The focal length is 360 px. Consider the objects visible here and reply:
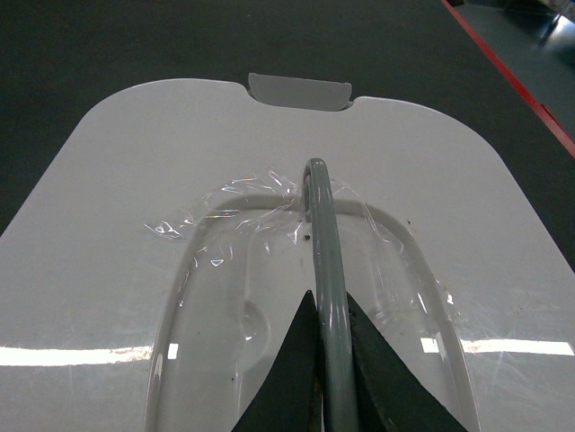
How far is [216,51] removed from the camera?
607mm

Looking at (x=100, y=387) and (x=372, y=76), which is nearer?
(x=100, y=387)

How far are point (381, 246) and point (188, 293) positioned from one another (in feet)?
0.259

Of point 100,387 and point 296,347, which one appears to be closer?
point 296,347

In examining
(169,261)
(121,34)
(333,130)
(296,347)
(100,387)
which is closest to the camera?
(296,347)

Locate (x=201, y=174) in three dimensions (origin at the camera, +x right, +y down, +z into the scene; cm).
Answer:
(-4.2, -2.2, 16.3)

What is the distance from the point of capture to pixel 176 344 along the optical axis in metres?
0.115

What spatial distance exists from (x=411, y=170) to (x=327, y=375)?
13.4 cm

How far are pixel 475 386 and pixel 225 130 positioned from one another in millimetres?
153

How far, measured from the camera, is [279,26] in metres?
0.715

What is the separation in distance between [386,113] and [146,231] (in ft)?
0.491

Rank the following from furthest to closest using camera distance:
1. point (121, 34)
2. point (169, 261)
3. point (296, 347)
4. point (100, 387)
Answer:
point (121, 34), point (169, 261), point (100, 387), point (296, 347)

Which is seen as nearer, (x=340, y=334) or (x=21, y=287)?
(x=340, y=334)

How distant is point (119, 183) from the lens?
15.3 centimetres

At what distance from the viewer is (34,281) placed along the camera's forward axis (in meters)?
0.120

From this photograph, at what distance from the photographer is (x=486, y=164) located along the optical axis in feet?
0.640

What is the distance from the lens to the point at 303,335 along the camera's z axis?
0.079 metres

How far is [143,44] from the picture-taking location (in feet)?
1.915

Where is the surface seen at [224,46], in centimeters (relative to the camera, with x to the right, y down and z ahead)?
(-12.2, -30.5, 62.3)

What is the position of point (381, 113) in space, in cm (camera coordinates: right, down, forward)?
(5.1, -6.4, 21.2)

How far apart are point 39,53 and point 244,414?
2.179 feet

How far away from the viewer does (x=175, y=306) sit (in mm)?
122

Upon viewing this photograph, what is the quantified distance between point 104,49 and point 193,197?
54.5 centimetres
